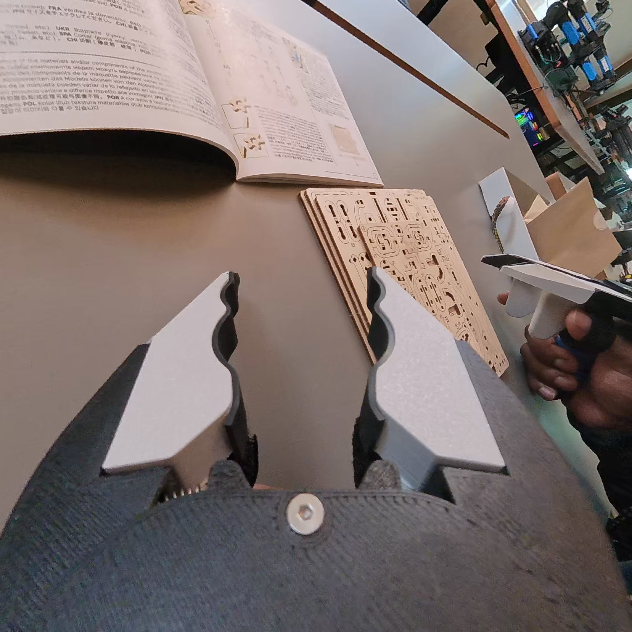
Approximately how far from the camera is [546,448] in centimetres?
6.7

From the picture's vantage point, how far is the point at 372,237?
0.221 metres

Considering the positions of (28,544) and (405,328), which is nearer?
(28,544)

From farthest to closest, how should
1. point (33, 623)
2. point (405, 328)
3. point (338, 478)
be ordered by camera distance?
1. point (338, 478)
2. point (405, 328)
3. point (33, 623)

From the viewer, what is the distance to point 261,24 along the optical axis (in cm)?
22.9

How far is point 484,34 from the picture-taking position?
8.973 ft

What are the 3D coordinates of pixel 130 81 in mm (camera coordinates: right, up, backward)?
(-76, 97, -120)

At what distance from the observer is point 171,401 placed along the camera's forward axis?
0.073 m

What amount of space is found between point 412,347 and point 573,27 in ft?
8.307

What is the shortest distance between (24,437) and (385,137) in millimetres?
348

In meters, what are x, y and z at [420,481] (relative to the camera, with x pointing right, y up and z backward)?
(0.022, -0.035, -0.067)

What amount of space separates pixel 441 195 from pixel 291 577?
38.1 cm

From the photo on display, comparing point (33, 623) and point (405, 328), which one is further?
point (405, 328)

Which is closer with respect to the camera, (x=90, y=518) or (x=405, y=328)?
(x=90, y=518)

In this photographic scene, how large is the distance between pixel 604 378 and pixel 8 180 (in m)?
0.414

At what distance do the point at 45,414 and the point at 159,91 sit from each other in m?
0.134

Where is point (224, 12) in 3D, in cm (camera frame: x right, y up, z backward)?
(-6.3, 21.0, -20.3)

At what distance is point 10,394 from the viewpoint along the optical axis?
95 mm

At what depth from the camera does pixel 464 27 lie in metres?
2.644

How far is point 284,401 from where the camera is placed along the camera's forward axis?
15.4cm

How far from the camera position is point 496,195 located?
16.41 inches

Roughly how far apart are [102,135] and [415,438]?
0.578 ft

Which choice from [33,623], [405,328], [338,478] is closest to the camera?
[33,623]
